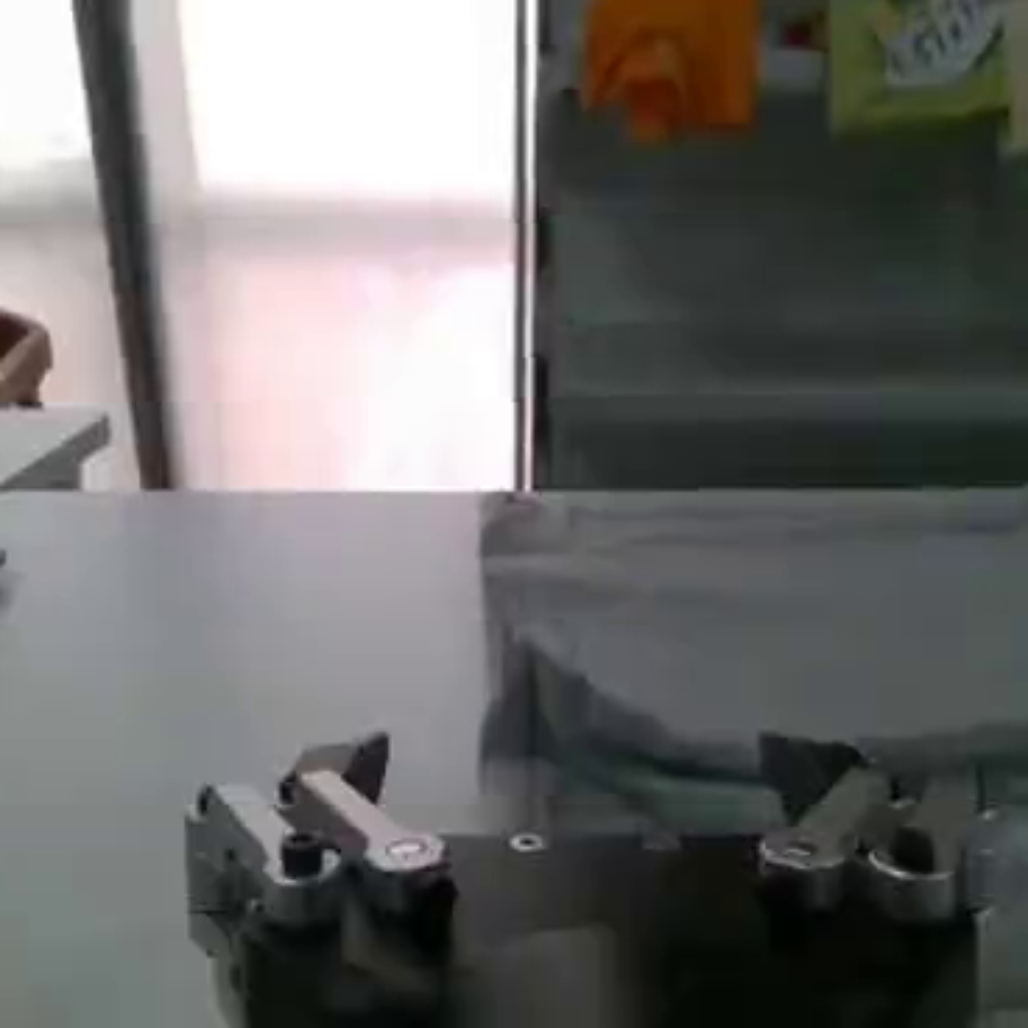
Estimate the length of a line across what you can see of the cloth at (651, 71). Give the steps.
Actual size ≈ 17.9 cm
Edges: (585, 71), (755, 71)
Size in the image = 755 - 585 = 170 px
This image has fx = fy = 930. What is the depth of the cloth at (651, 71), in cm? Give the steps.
Distance = focal length · actual size / size in the image = 930 · 17.9 / 170 = 97.9 cm
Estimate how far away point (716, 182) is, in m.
1.352
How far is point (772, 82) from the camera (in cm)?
99.0
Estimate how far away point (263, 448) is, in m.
1.725
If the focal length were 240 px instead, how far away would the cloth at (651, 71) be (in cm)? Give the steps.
Distance = focal length · actual size / size in the image = 240 · 17.9 / 170 = 25.3 cm
